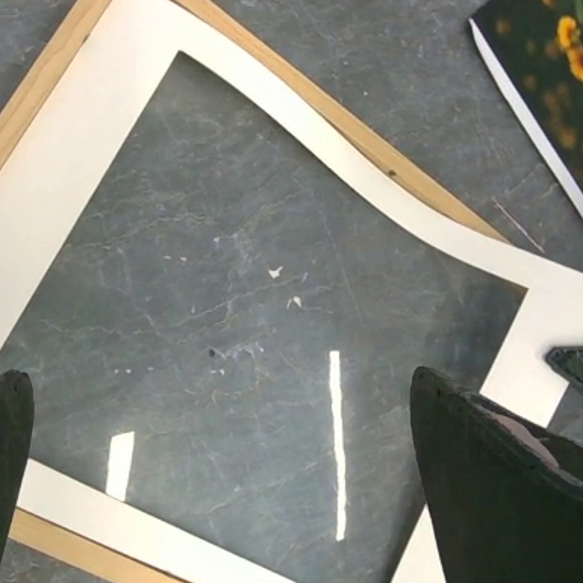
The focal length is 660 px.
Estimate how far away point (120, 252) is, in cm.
39.4
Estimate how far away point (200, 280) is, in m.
0.414
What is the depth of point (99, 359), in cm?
38.5
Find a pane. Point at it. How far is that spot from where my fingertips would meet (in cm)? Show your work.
Where the fingertips would meet: pixel (218, 385), depth: about 14.9 cm
Pane: pixel (236, 277), depth: about 42.5 cm
Ahead = object depth - fingertip depth = 42.5 - 14.9 = 27.6 cm
Right of the fingertips: about 0.8 cm
Down from the fingertips: about -3.5 cm
Straight-line distance = sqrt(ahead^2 + right^2 + down^2) = sqrt(27.6^2 + 0.8^2 + (-3.5)^2) = 27.8 cm
